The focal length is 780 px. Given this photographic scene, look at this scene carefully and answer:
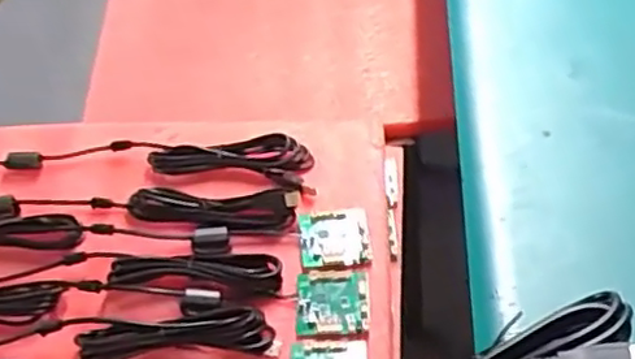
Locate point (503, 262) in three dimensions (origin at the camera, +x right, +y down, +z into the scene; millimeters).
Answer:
(111, 49, 455)

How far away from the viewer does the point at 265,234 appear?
2.275ft

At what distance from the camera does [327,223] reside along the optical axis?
69.5 cm

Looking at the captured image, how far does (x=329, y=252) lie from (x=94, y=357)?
206mm

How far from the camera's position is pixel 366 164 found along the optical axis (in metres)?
0.75

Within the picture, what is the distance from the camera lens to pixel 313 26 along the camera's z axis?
1078mm

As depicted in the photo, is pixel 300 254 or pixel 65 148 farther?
pixel 65 148

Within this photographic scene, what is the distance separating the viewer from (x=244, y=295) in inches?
25.56

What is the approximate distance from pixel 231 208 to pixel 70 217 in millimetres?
142

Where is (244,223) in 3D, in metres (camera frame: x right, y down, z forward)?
(-0.064, 0.039, 0.697)

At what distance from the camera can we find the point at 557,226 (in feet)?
1.55

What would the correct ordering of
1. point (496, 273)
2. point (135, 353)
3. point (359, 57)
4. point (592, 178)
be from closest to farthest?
point (496, 273)
point (592, 178)
point (135, 353)
point (359, 57)

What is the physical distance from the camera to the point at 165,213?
0.71m

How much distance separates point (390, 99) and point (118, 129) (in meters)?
0.32

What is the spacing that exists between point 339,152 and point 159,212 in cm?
17.7

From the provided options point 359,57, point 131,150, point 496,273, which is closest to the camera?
point 496,273

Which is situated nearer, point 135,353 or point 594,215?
point 594,215

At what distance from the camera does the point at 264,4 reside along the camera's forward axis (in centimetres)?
116.1

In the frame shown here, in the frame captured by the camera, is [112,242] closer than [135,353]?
No

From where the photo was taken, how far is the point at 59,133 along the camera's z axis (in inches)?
31.06

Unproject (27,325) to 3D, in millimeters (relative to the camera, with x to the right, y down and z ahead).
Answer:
(-236, 120, 654)

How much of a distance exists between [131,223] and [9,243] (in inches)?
4.18

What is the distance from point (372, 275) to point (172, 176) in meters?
0.22
